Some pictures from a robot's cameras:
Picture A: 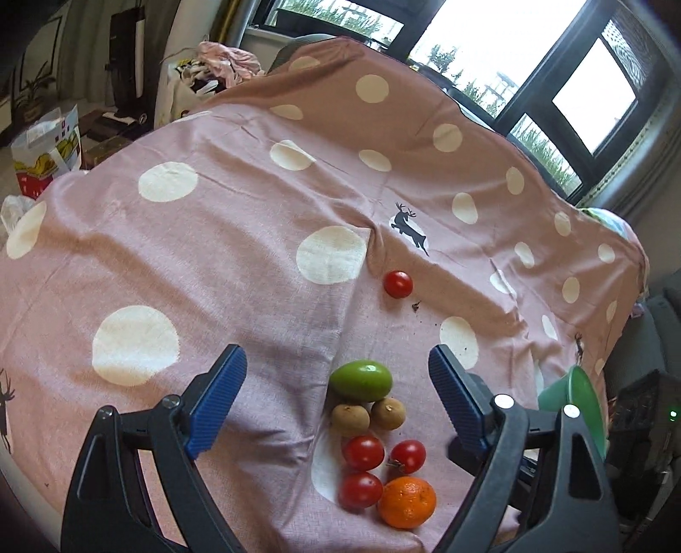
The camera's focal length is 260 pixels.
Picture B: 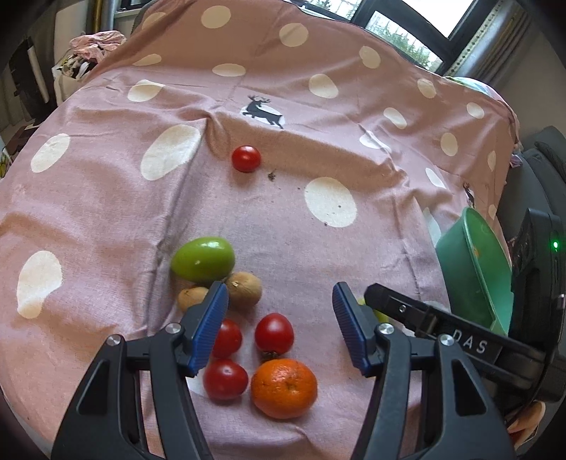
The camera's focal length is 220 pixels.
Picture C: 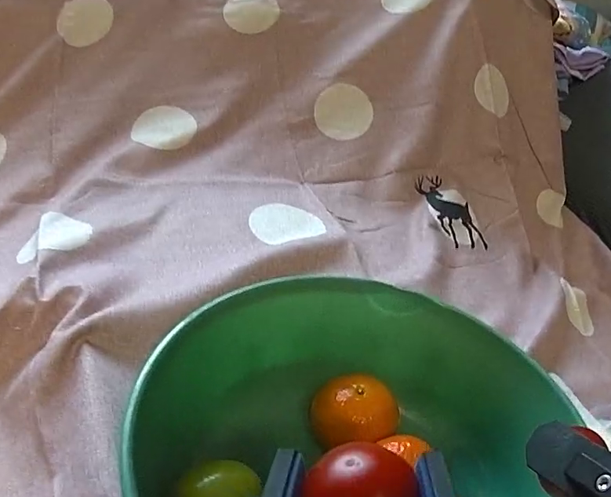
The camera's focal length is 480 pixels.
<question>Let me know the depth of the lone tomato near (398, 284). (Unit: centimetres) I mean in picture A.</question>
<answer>About 26.2 cm.</answer>
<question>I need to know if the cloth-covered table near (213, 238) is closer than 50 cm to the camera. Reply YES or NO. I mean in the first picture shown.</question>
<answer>YES.</answer>
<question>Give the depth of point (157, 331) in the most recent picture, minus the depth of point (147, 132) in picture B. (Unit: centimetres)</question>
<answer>7.3 cm.</answer>
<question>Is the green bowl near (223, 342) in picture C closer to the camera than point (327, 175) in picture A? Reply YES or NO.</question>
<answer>YES.</answer>
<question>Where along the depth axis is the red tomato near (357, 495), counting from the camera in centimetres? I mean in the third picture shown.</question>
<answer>About 9.8 cm.</answer>
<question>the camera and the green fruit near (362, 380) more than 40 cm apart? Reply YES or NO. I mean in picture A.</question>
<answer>NO.</answer>
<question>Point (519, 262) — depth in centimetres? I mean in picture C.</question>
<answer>About 48.8 cm.</answer>
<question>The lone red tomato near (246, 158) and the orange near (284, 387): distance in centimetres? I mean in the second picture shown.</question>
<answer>About 19.8 cm.</answer>
